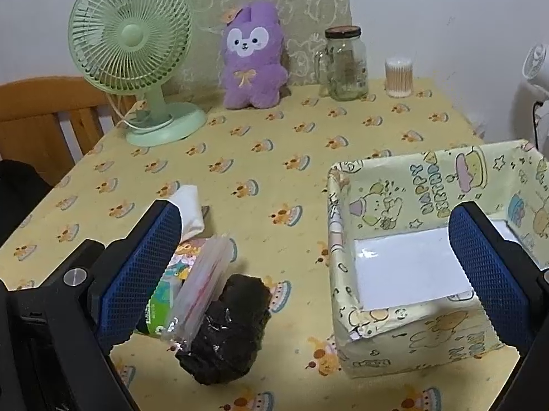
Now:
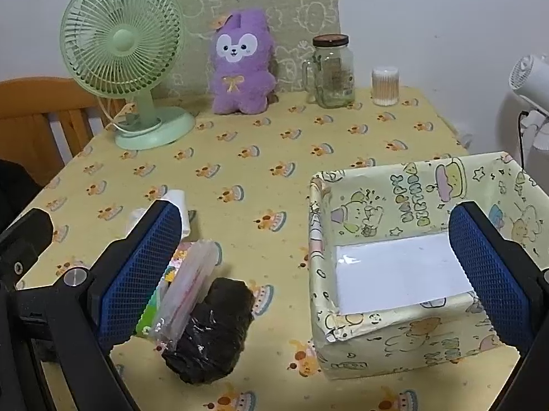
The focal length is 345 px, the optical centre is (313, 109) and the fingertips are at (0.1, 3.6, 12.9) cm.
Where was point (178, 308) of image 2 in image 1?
[192, 307]
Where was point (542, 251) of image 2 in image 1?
out of view
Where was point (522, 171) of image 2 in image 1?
[543, 159]
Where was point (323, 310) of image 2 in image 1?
[346, 306]
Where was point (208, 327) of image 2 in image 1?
[223, 325]
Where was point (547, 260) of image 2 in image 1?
out of view
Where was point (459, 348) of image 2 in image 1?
[483, 342]
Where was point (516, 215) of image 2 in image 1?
[537, 204]
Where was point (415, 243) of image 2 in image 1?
[435, 235]
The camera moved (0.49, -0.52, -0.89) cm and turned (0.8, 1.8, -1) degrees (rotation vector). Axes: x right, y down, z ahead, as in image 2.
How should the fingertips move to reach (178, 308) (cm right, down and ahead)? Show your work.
Same point in image 1: (192, 307)
Lens distortion: too large to triangulate
Estimated depth ≈ 21.5 cm
Right of the camera ≈ -10.3 cm
Down from the camera ≈ 15.1 cm
From the fingertips = (right, down, depth) - fingertips = (-10.3, 15.1, 21.5) - (0.1, 3.6, 12.9) = (-10.4, 11.5, 8.6) cm
If I closed now, would that point be between the fingertips? no
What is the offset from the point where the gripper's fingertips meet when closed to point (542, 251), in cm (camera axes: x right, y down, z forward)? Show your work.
Same point in image 1: out of view, so can't triangulate
Estimated depth ≈ 21.8 cm
Right of the camera ≈ 18.6 cm
Down from the camera ≈ 11.6 cm
From the fingertips = (right, down, depth) - fingertips = (18.6, 11.6, 21.8) - (0.1, 3.6, 12.9) = (18.5, 8.0, 8.9) cm
If I closed now, would that point be between the fingertips? no
